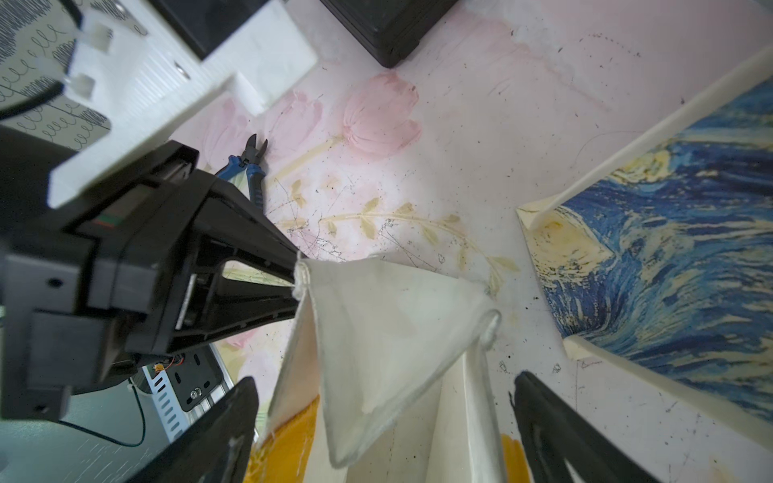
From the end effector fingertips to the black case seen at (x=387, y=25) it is 33 cm.
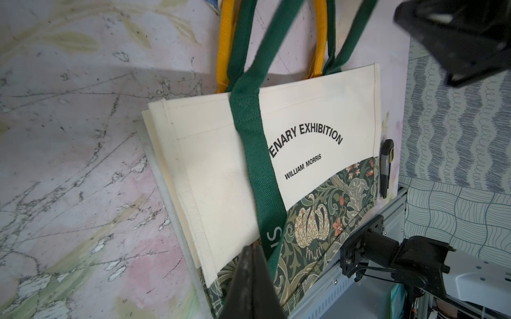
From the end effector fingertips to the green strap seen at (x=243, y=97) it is 13 cm.
